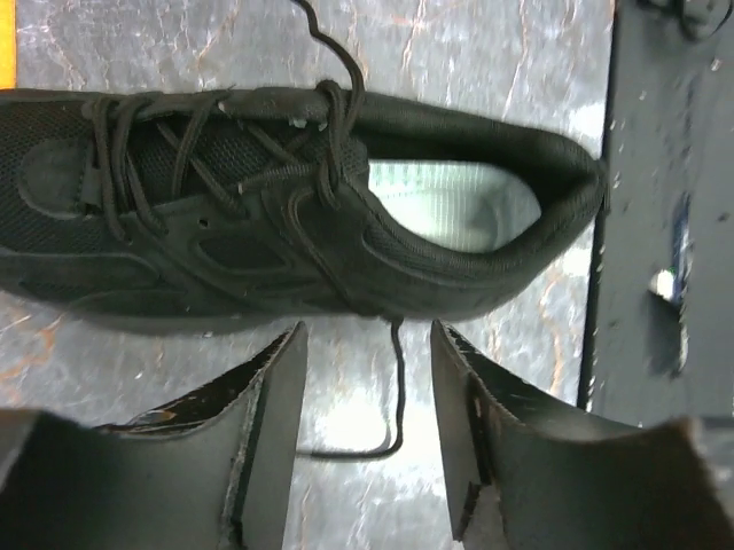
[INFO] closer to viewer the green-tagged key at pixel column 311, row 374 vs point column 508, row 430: no green-tagged key in view
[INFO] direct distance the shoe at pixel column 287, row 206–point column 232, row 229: 2.3 cm
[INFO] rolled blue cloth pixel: not in frame
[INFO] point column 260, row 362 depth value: 10.6 cm
